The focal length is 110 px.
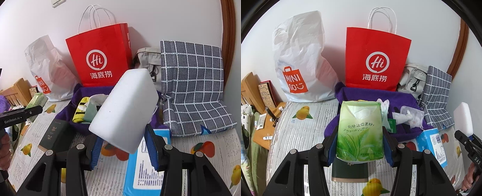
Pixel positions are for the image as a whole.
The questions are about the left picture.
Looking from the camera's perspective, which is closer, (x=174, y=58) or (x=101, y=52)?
(x=174, y=58)

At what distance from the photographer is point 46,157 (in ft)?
0.182

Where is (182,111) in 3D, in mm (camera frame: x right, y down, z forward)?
(200, 41, 304)

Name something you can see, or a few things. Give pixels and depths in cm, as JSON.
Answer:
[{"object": "blue box", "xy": [145, 172], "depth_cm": 16.4}, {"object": "white sponge block", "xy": [127, 109], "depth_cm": 9.4}]

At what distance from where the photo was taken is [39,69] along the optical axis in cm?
35.3

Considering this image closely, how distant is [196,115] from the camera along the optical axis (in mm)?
277

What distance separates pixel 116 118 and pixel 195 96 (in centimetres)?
35.1

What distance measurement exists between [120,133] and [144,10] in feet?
1.519

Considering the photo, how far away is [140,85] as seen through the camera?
0.349 ft

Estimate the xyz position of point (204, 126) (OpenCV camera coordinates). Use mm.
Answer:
(239, 82, 232)

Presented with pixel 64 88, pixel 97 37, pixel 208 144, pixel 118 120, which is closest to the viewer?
pixel 118 120

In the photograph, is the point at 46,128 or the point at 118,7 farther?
the point at 46,128

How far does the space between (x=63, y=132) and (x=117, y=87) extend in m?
0.256

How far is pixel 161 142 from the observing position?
0.080 metres

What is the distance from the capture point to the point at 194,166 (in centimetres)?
4.9

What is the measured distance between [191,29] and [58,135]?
2.088 feet

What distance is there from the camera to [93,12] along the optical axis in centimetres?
35.6

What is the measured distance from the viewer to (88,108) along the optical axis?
31.4 centimetres
